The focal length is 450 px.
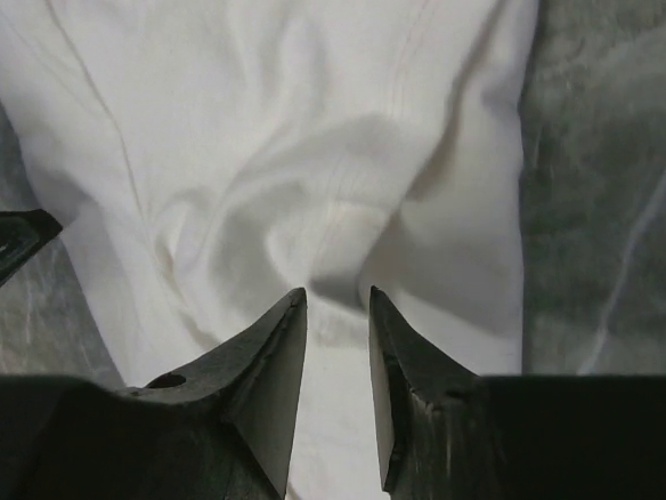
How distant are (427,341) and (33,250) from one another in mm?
208

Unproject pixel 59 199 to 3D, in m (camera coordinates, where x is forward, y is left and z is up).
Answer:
(0.255, 0.153, 0.028)

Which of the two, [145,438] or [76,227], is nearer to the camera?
[145,438]

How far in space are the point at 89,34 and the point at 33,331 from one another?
26.8cm

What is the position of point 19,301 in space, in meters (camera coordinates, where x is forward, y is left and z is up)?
(0.348, 0.238, -0.039)

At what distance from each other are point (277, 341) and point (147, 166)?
0.134 metres

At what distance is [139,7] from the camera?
0.162 metres

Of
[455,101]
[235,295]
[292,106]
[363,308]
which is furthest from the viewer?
[235,295]

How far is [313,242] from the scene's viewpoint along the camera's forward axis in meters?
0.164

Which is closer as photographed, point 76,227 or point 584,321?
point 584,321

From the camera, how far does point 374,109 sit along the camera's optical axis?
0.423ft

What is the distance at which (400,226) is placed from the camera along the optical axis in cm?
14.1

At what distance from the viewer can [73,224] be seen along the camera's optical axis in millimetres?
261

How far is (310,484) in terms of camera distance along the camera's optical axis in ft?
0.776

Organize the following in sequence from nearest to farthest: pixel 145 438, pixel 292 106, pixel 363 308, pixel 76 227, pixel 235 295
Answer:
1. pixel 145 438
2. pixel 292 106
3. pixel 363 308
4. pixel 235 295
5. pixel 76 227

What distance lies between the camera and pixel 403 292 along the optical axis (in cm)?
15.2

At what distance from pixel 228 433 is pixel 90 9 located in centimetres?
18.6

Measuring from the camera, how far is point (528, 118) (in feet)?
0.380

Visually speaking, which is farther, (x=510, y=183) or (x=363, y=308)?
(x=363, y=308)

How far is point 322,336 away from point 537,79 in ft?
0.409

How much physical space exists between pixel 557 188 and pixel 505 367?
62 millimetres

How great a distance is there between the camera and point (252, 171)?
167mm

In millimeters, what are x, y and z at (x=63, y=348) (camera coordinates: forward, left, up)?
(346, 204, -75)
